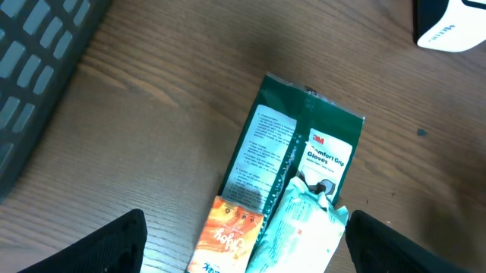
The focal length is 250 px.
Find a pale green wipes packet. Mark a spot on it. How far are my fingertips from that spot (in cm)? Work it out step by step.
Where the fingertips would meet: pixel (242, 224), depth ≈ 9.5 cm
Pale green wipes packet: pixel (304, 232), depth ≈ 24.8 cm
Ahead = object depth − fingertip depth = 24.8 − 9.5 = 15.3 cm
Right of the fingertips ≈ 6.1 cm
Down from the fingertips ≈ 6.3 cm
Straight-line distance = √(ahead² + right² + down²) = √(15.3² + 6.1² + 6.3²) = 17.6 cm
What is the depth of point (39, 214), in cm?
24.3
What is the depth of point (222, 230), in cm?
23.4
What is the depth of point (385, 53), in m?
0.34
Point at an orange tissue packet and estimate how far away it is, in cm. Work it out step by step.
Pixel: (225, 245)
Opposite edges: (201, 233), (250, 252)
Apparent size = √((250 − 201)² + (252 − 233)²) = 53 px
Real size ≈ 5.0 cm
Distance = focal length × real size ÷ apparent size = 250 × 5.0 ÷ 53 = 23.6 cm
